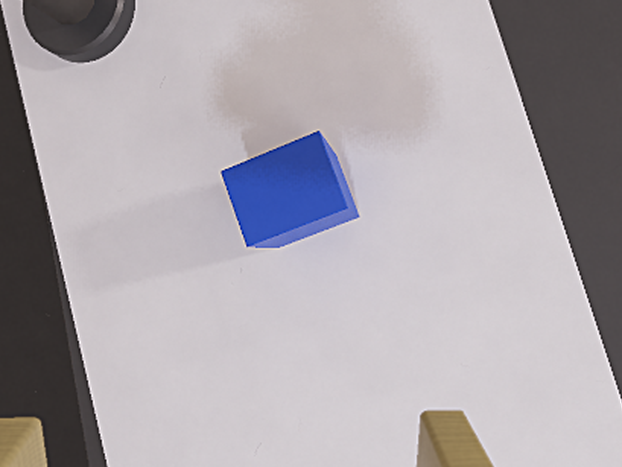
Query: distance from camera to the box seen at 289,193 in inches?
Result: 12.1
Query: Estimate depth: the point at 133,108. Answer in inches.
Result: 16.4
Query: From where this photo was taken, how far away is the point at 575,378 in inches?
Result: 13.9
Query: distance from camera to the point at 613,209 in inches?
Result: 13.9
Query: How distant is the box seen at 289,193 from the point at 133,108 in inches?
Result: 7.3
